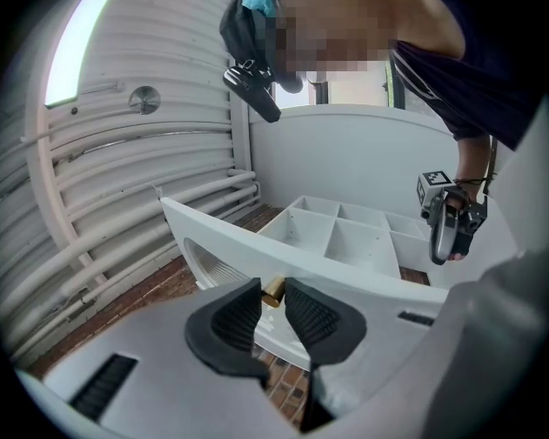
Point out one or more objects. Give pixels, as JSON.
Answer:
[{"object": "knob", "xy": [272, 291]}]

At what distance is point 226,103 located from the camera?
121.8cm

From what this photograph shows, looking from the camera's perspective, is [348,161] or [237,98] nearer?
[348,161]

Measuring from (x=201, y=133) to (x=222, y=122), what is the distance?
313 millimetres

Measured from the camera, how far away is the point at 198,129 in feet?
3.562

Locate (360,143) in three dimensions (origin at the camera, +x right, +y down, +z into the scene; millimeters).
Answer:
(750, -664, 927)

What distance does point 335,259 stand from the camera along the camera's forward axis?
76.9 cm

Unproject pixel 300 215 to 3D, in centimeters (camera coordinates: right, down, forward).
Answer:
(17.5, -2.9, 86.9)

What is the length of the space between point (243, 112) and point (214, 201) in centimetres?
109.6

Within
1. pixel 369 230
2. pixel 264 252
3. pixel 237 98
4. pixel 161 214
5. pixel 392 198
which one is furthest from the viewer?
pixel 237 98

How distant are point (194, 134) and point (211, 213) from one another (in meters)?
0.856

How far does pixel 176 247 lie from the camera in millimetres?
876

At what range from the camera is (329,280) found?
8.9 cm

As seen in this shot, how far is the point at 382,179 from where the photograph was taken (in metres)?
0.948

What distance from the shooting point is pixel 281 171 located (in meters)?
1.454

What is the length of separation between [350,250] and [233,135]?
1.720m

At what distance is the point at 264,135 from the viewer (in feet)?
4.459

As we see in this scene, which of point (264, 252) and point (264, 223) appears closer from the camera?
point (264, 252)
